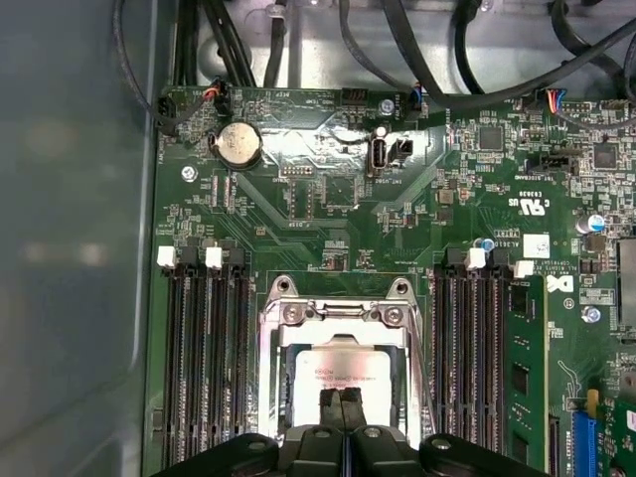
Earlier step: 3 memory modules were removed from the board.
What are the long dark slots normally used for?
They are normally used for holding memory modules.
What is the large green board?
It is a computer motherboard.
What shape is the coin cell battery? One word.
Round
What's the as-the-crow-flies distance from the cpu seen at column 333, row 371 to point column 270, row 342? A rough figure will do.
3 cm
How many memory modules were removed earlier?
3 memory modules were removed earlier.
